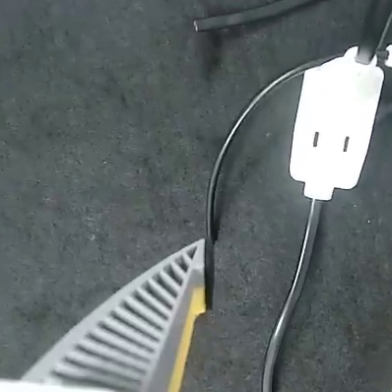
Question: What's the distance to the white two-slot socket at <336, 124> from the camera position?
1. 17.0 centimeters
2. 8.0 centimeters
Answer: 1

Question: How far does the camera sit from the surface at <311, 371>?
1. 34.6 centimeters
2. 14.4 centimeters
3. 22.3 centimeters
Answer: 3

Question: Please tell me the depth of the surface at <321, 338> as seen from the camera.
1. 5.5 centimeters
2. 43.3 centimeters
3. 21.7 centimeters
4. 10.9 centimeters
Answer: 3

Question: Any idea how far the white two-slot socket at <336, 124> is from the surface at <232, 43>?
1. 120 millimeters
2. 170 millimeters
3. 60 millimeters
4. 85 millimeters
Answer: 3

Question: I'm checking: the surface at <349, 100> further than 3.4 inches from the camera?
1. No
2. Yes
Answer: 2

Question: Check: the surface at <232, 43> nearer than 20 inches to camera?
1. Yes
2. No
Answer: 1

